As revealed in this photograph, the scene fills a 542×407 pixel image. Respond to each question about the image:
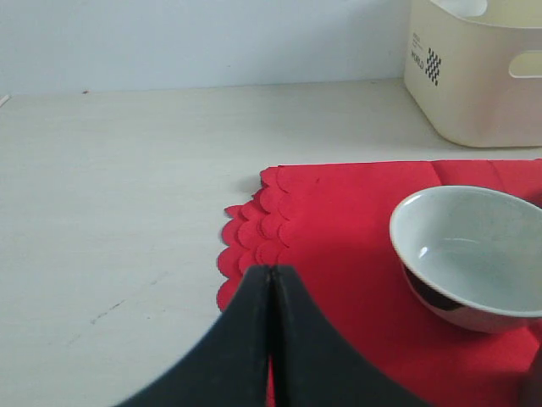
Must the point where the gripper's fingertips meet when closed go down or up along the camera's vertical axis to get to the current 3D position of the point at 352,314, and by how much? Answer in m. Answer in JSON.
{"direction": "down", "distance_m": 0.060}

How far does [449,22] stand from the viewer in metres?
0.465

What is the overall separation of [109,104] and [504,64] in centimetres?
51.6

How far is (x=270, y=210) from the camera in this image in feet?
1.294

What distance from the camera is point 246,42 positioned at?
0.633m

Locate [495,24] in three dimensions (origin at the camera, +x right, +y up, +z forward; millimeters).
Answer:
(324, 230, 603)

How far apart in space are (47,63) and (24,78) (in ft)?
0.155

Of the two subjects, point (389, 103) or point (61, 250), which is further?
point (389, 103)

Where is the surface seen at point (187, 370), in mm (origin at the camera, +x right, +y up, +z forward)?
(-13, -30, 68)

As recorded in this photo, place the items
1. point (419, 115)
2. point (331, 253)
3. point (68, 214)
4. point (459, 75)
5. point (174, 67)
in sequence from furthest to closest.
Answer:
1. point (174, 67)
2. point (419, 115)
3. point (459, 75)
4. point (68, 214)
5. point (331, 253)

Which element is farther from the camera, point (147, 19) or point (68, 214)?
point (147, 19)

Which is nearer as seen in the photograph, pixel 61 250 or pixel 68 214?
pixel 61 250

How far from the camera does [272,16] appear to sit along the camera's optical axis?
2.007 feet

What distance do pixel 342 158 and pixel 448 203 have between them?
0.589 feet

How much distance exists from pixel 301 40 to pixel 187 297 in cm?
45.0

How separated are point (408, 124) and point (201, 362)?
1.739ft

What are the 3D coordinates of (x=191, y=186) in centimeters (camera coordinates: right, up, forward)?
(-8.4, -0.2, 44.8)

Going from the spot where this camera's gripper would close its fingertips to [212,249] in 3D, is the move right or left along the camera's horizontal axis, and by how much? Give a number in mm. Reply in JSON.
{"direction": "left", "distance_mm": 52}

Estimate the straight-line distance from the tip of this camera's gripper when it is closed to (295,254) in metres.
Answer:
0.230

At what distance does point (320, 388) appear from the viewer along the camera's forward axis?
62 millimetres

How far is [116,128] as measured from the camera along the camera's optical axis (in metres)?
0.565

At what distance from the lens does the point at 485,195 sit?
0.310 m

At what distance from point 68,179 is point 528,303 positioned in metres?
0.447

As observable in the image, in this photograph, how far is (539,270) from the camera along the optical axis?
286mm

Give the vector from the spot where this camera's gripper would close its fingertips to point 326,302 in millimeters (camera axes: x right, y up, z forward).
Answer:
(40, -55, 188)

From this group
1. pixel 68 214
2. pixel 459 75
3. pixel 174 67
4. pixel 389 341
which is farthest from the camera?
pixel 174 67

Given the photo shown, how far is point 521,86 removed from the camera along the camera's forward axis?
421 mm
